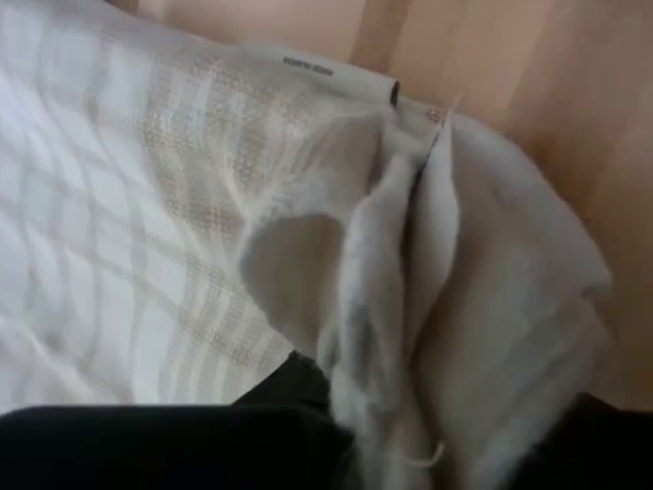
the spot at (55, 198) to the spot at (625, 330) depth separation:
6.8 centimetres
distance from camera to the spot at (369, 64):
10.5 centimetres
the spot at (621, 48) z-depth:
7.5 centimetres
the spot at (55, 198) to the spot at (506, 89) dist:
14.1 centimetres
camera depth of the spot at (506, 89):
8.7 centimetres
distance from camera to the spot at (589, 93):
7.8 centimetres
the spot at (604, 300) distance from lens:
8.0 centimetres
